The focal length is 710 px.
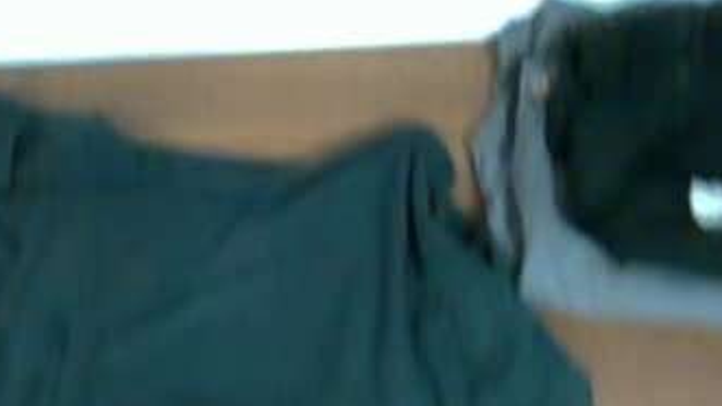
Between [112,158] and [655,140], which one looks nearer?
[655,140]

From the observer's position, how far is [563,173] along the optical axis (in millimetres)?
573

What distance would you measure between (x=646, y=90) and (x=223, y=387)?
15.61 inches

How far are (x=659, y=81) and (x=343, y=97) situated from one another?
0.262 meters

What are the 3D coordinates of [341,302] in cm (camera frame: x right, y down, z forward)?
(-1.8, 8.3, 58.9)

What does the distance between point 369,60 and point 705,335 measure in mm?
367

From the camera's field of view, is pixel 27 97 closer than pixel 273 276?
No

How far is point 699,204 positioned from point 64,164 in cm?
53.4

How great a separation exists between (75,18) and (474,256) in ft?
1.459

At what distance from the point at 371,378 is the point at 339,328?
0.162ft

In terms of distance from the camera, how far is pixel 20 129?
26.38 inches

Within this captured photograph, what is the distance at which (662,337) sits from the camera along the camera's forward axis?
563mm

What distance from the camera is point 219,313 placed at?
58.8cm

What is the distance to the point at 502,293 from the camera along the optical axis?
0.565 metres

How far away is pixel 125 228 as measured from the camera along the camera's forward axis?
2.058ft

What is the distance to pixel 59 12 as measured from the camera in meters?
0.668

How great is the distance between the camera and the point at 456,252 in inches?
22.83

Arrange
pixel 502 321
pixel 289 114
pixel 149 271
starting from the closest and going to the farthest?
pixel 502 321
pixel 149 271
pixel 289 114

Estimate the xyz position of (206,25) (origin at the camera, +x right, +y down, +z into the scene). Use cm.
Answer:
(-15.2, -17.3, 68.6)

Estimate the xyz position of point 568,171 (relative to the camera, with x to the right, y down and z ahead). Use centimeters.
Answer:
(15.3, -2.3, 56.8)

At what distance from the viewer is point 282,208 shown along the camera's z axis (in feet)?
2.044

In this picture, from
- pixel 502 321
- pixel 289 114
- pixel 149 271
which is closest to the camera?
pixel 502 321

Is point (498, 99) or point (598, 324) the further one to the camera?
point (498, 99)
